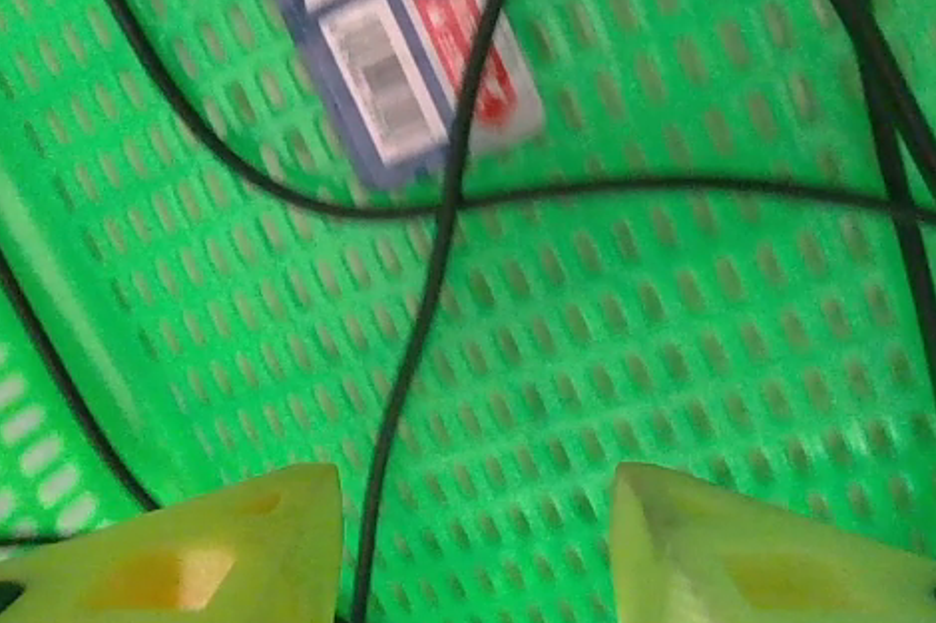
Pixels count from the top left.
Question: If air were blown at the green basket at (719,337) from the photo's middle outward, which way would the green basket at (719,337) be pushed, right or left?
Options: right | left
Answer: right

Question: If I poke the green basket at (719,337) on its right side, will it slide toward the centre of the photo?
Options: yes | no
Answer: yes

